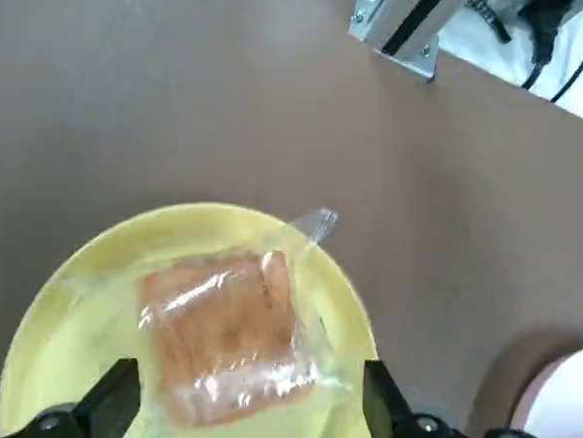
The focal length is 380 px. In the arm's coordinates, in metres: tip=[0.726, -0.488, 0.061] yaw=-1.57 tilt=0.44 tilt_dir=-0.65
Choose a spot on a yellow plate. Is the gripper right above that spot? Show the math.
Yellow plate: pixel (74, 332)
Where the gripper would land: (242, 360)
Error right in the image ~ -0.081 m
Error up in the image ~ 0.012 m
Image right, in the arm's axes = (cos(yaw), sin(yaw)) = (cos(-1.57), sin(-1.57)) = (0.001, -1.000)
Image up, in the arm's axes = (-sin(yaw), cos(yaw)) = (1.000, 0.001)
Move = error right * image right + error up * image up = -0.081 * (0.001, -1.000) + 0.012 * (1.000, 0.001) = (0.012, 0.081) m
New position = tip + move = (0.726, -0.488) + (0.012, 0.081) = (0.738, -0.407) m
Length of the move = sqrt(0.012**2 + 0.081**2) = 0.082 m
Lined up (within 0.02 m)? 0.082 >= 0.02, so no
